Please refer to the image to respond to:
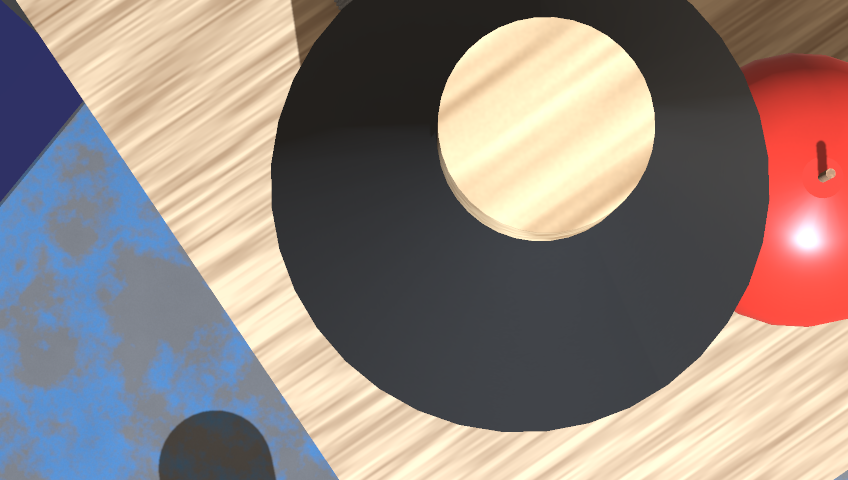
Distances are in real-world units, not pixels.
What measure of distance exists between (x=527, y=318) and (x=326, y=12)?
0.289 meters

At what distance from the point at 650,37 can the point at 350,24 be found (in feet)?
0.178

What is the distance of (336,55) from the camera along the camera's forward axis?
1.152 feet

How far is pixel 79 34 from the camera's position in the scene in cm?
59.7

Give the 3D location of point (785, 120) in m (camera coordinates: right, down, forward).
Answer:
(0.094, -0.031, 0.529)

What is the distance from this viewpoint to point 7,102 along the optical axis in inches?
69.18

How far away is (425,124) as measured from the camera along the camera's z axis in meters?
0.310

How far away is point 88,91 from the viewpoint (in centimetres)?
59.6

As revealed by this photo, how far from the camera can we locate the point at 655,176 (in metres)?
0.313

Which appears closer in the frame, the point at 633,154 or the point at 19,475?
the point at 633,154

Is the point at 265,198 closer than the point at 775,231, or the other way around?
the point at 775,231

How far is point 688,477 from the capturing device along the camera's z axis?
588mm

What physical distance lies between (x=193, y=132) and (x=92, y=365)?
0.449 meters

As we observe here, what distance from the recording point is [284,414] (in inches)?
40.23

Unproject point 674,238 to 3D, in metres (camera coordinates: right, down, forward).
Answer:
(0.040, 0.000, 0.326)

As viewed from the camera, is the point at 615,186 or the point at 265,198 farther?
the point at 265,198

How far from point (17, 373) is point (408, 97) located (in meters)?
0.738
